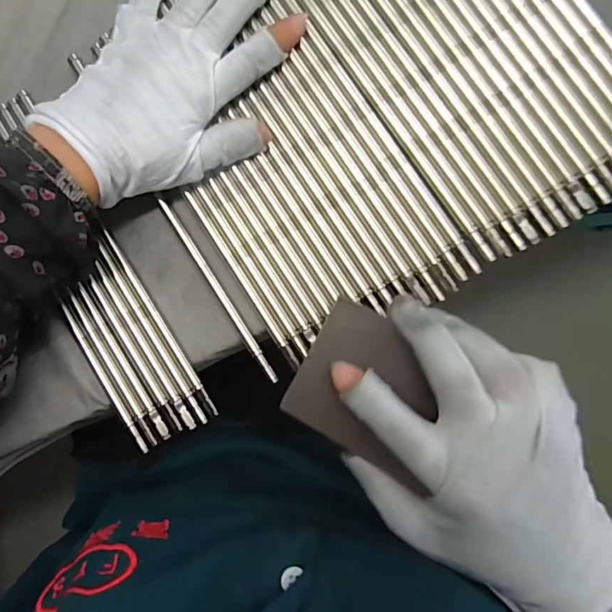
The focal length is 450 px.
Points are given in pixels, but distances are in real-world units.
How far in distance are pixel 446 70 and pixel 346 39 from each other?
0.058m

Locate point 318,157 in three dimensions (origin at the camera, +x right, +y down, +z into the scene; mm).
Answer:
(4, -86, 263)

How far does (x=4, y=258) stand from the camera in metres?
0.185

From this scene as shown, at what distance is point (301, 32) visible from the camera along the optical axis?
0.832 ft

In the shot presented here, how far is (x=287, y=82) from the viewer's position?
263 mm

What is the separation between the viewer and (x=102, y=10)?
0.852 feet

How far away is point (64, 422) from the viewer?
0.268 meters

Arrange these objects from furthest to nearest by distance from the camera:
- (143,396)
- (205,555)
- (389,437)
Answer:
1. (143,396)
2. (389,437)
3. (205,555)

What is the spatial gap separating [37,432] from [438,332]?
9.69 inches

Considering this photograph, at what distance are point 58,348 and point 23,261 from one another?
8.4 centimetres

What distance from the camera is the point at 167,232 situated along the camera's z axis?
0.265 m

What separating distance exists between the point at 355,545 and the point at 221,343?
0.123 m

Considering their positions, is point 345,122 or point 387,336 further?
point 345,122

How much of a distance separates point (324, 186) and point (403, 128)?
53 millimetres

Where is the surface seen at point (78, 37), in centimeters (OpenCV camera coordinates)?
(-14.7, -17.4, 26.2)

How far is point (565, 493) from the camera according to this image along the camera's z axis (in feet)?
0.738

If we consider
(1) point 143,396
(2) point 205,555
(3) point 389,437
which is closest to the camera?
(2) point 205,555

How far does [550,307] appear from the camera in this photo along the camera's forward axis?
58.48 inches

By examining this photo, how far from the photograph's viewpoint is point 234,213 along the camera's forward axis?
0.860 feet

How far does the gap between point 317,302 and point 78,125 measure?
0.159 m

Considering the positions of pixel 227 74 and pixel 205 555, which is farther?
pixel 227 74

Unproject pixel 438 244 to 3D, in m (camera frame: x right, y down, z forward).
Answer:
(0.068, -0.034, 0.266)
